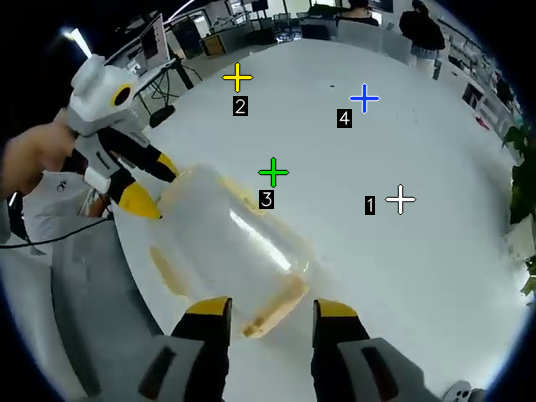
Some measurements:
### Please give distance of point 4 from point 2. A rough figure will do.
Around 0.39 m.

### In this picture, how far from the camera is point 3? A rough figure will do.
Around 0.25 m.

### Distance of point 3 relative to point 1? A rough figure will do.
Around 0.19 m.

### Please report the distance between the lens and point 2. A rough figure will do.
Around 0.44 m.

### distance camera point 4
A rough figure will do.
Around 0.29 m.

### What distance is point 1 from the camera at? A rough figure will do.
Around 0.20 m.

